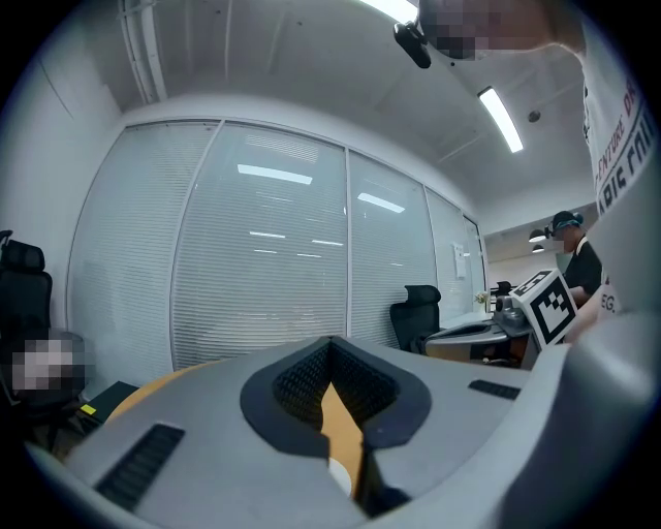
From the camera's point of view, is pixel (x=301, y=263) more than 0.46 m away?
Yes.
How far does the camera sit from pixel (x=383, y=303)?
112 cm.
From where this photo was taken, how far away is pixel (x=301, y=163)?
104 cm.
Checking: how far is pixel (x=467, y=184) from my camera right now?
241 cm.
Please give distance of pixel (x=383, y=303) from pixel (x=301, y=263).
67 cm.
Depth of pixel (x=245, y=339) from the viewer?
75 cm.
